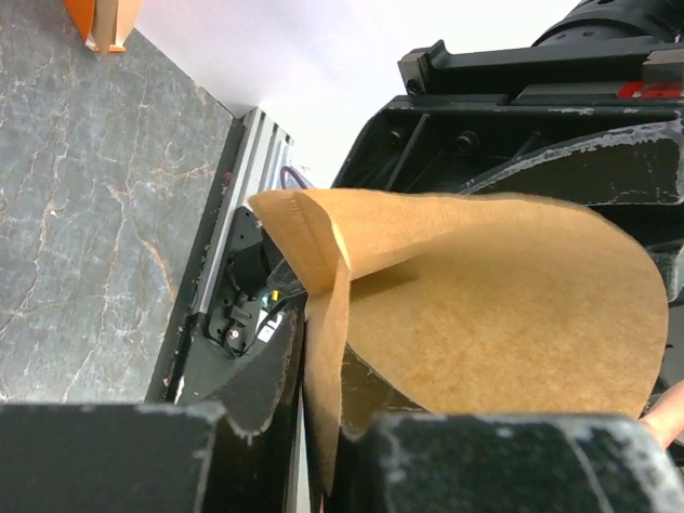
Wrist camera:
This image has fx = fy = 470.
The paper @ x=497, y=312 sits 5 inches from the camera.
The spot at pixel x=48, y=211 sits 17 inches from the camera.
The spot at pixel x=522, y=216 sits 5 inches from the camera.
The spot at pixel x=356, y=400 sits 3 inches from the camera.
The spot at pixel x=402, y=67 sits 7 inches from the camera.
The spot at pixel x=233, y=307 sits 22 inches from the camera.
